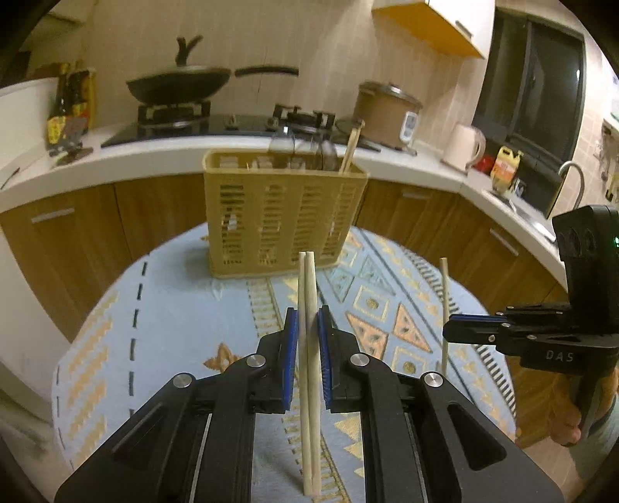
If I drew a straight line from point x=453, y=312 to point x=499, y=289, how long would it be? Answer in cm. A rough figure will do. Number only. 56
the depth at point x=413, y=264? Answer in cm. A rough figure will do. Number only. 39
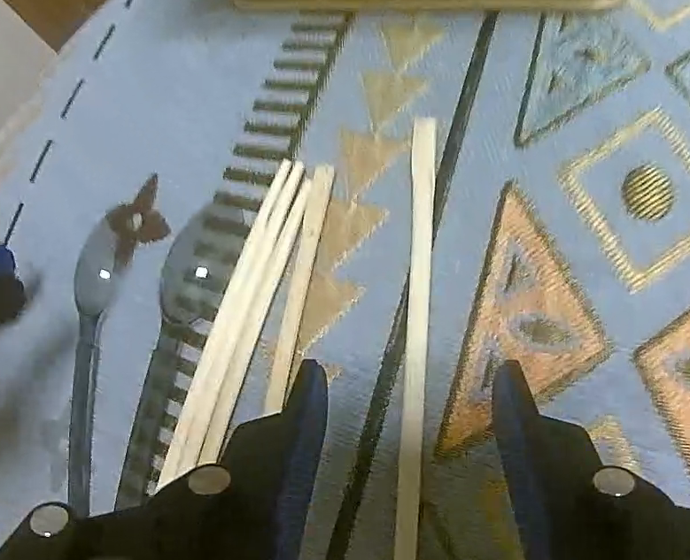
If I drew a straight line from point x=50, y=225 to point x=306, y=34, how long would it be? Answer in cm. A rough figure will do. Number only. 16
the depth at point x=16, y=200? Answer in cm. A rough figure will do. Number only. 27
